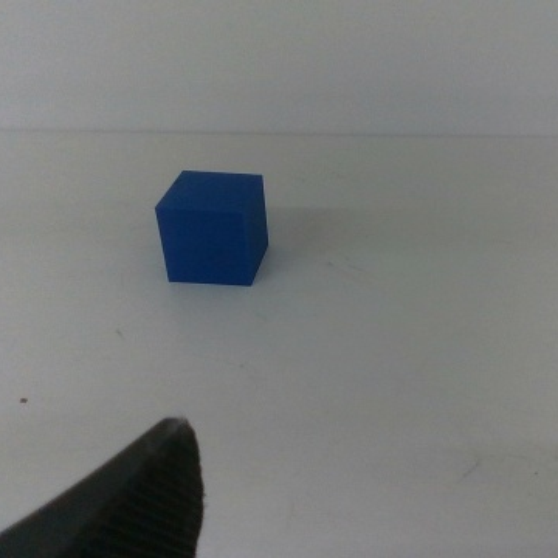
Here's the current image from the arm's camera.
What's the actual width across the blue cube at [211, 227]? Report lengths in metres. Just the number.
0.070
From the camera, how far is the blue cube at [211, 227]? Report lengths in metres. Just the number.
0.407
